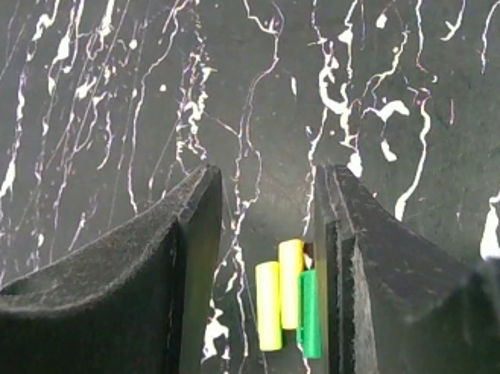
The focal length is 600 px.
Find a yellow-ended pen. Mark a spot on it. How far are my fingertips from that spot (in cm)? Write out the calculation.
Where the fingertips would meet: pixel (266, 175), depth ≈ 14.9 cm
Yellow-ended pen: pixel (269, 272), depth ≈ 30.0 cm
Forward = object depth - fingertip depth = 30.0 - 14.9 = 15.1 cm
Right of the fingertips ≈ -0.7 cm
Down from the fingertips ≈ 6.6 cm
Straight-line distance = √(forward² + right² + down²) = √(15.1² + (-0.7)² + 6.6²) = 16.5 cm
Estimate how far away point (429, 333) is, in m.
0.046
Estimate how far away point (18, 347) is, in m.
0.046
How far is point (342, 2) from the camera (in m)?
0.324
